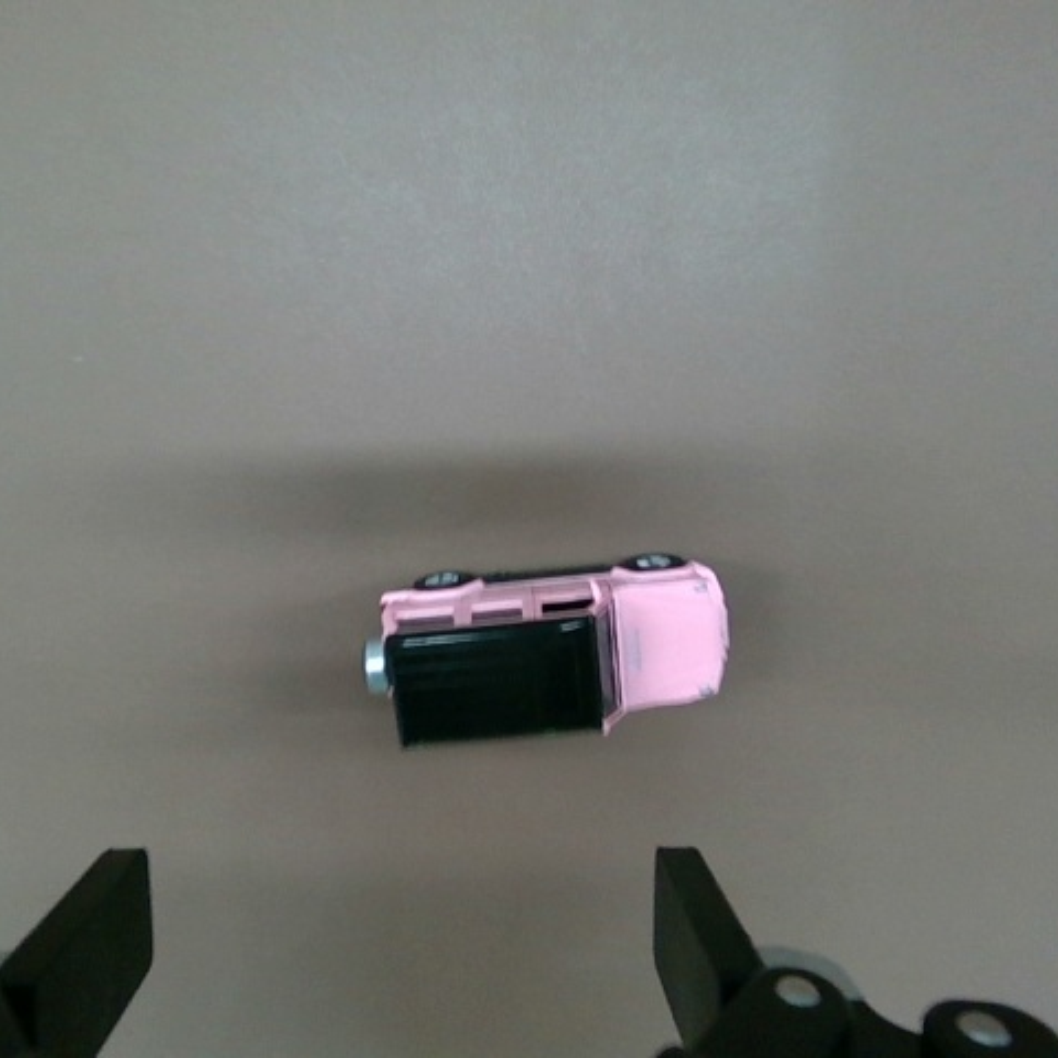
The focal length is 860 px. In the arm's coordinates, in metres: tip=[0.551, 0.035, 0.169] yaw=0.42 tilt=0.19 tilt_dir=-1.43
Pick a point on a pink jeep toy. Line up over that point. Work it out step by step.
Pink jeep toy: at (488, 655)
Where the gripper would land: (452, 594)
Offset right in the picture ≈ 0.014 m
Offset up in the picture ≈ -0.014 m
Picture right, in the arm's axes = (cos(yaw), sin(yaw)) = (cos(0.42), sin(0.42)) = (0.913, 0.408)
Picture up, in the arm's axes = (-sin(yaw), cos(yaw)) = (-0.408, 0.913)
Move = offset right · picture right + offset up · picture up = 0.014 · (0.913, 0.408) + (-0.014) · (-0.408, 0.913) = (0.018, -0.007) m
Goal = tip + move = (0.551, 0.035) + (0.018, -0.007) = (0.569, 0.028) m
Distance to move = √(0.018² + (-0.007)²) = 0.019 m
Already lined up (within 0.02 m)? 0.019 < 0.02, so yes
